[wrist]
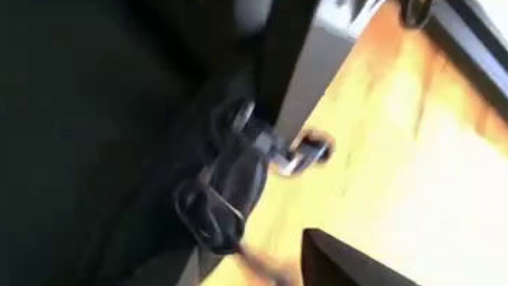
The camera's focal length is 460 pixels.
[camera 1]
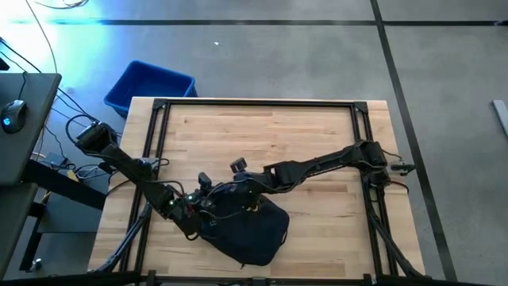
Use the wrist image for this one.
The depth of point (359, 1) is 11 cm.
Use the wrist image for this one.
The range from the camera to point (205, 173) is 10 cm.
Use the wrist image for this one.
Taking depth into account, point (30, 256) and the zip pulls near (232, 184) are 15 cm apart.
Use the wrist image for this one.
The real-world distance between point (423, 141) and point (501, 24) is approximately 22 cm.
